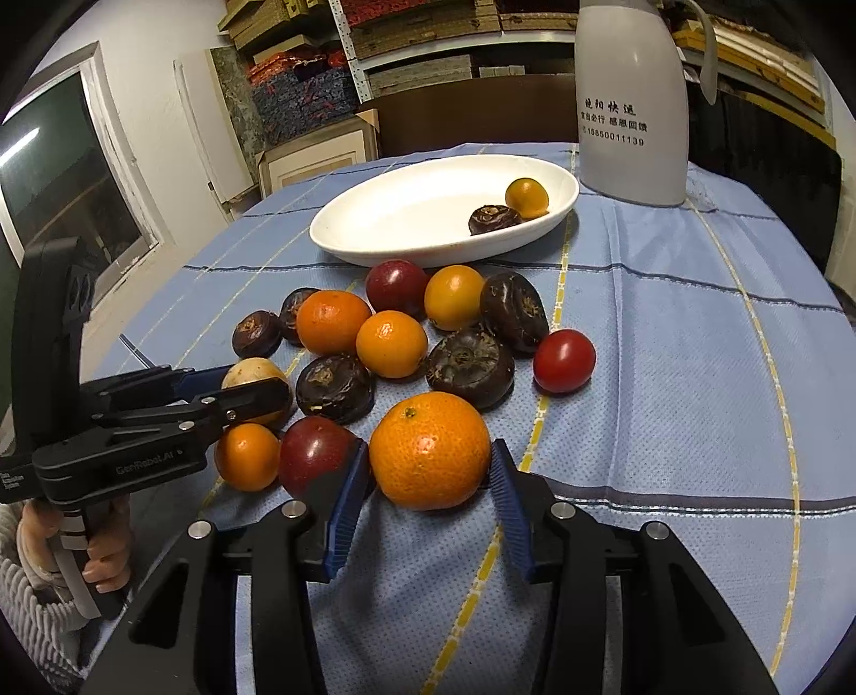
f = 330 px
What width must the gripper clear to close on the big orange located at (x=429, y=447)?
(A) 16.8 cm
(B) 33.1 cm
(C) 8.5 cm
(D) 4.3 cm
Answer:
(D) 4.3 cm
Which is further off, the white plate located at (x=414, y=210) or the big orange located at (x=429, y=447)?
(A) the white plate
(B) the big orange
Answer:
(A) the white plate
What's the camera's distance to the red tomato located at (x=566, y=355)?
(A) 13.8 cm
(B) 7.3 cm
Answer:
(A) 13.8 cm
